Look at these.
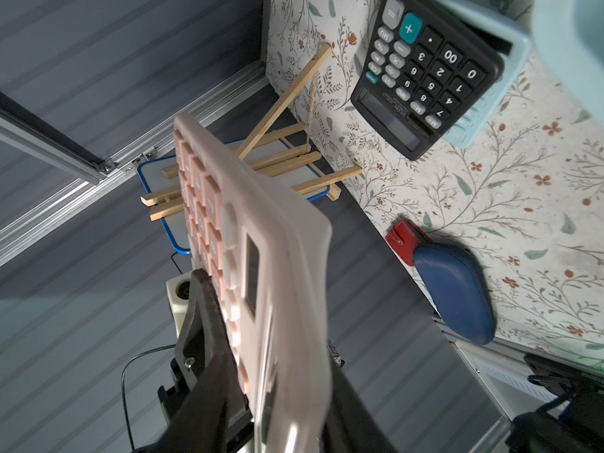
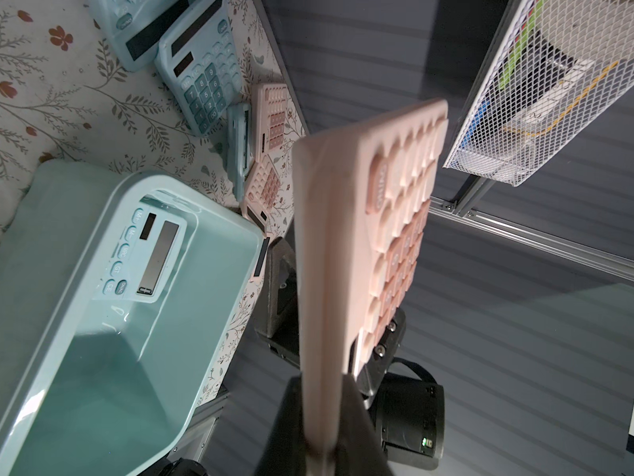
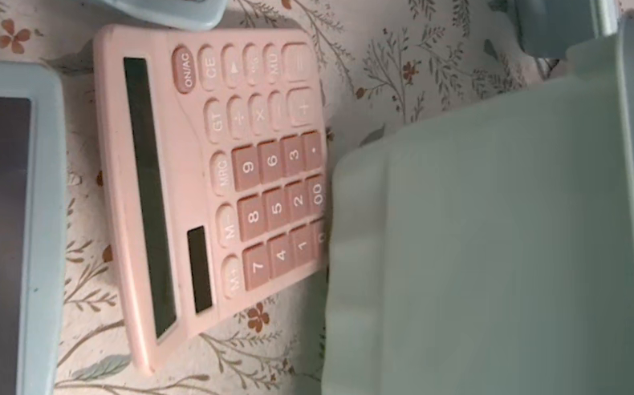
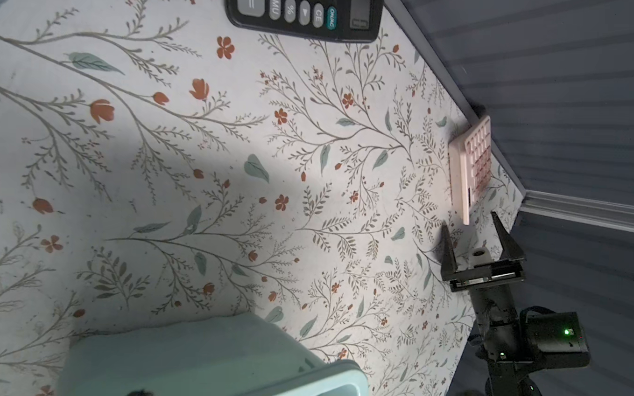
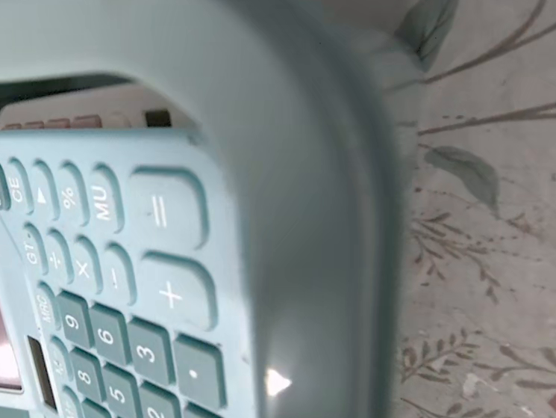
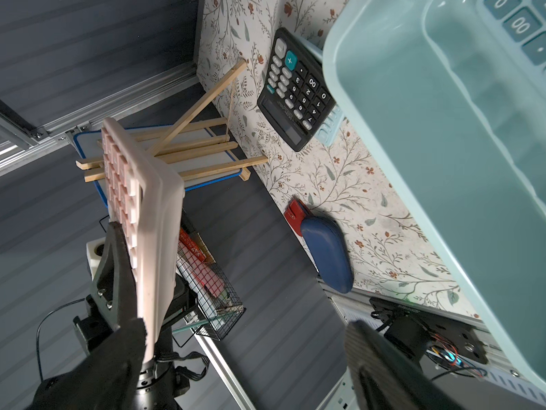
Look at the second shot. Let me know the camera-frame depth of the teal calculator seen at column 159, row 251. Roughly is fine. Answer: 35 cm
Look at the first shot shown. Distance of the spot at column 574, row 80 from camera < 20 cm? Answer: Yep
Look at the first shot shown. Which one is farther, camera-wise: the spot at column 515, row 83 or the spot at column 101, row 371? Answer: The spot at column 101, row 371
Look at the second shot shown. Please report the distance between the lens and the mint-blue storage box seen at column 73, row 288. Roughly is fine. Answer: 17 cm
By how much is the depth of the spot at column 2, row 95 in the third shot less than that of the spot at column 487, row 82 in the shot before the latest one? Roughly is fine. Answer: 3 cm
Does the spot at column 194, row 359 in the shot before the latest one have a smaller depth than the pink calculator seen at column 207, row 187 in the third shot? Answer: Yep
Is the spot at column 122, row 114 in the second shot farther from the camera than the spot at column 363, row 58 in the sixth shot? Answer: Yep
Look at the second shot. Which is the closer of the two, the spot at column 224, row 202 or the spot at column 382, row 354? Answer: The spot at column 382, row 354
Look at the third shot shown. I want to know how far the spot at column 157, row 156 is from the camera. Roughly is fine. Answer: 20 cm
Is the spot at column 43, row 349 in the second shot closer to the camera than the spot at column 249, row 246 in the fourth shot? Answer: Yep
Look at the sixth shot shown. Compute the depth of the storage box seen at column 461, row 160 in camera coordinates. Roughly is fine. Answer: 20 cm
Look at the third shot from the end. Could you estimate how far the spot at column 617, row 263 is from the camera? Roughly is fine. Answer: 66 cm
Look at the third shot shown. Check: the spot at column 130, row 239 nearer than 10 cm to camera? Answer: Nope
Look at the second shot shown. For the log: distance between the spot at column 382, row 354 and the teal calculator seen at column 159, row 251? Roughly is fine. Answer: 31 cm
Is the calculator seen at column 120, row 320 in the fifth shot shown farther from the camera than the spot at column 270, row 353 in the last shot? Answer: Nope
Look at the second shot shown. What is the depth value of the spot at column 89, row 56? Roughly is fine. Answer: 25 cm
